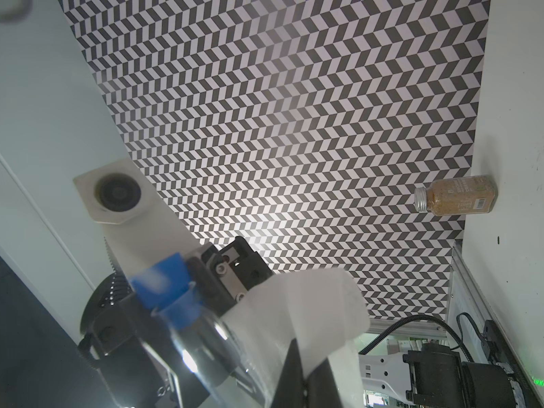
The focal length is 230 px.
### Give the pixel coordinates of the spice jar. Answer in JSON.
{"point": [457, 194]}

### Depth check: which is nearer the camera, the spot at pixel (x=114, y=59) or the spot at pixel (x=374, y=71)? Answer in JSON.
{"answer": "spot at pixel (x=374, y=71)"}

